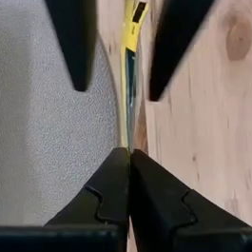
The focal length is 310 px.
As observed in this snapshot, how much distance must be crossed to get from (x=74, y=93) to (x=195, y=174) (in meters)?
0.101

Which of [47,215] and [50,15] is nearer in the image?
[50,15]

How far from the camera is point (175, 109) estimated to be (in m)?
0.213

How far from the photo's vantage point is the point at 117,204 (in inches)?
2.63

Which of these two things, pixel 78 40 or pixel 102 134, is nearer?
pixel 78 40

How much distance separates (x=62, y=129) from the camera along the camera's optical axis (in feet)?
0.728

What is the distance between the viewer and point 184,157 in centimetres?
21.3

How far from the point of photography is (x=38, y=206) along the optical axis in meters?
0.226

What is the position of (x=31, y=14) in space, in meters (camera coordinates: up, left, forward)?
(0.083, 0.070, 0.221)

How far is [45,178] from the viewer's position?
22.5cm

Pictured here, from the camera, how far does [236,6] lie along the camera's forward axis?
0.673 ft

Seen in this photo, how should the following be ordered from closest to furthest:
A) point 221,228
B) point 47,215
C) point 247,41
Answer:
point 221,228 < point 247,41 < point 47,215

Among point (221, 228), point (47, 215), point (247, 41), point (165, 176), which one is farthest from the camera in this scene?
point (47, 215)

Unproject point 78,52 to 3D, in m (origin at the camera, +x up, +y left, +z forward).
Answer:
(0.019, 0.013, 0.080)

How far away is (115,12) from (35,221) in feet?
0.532

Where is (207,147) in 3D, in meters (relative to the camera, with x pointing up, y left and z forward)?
(-0.014, -0.054, 0.211)

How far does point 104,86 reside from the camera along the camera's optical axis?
21.7 centimetres

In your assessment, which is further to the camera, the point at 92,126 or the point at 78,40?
the point at 92,126

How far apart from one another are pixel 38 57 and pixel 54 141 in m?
0.063

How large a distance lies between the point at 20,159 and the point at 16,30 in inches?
3.79

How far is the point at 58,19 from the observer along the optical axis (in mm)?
75

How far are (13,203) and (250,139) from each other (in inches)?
6.85

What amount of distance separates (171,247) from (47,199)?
0.178 m
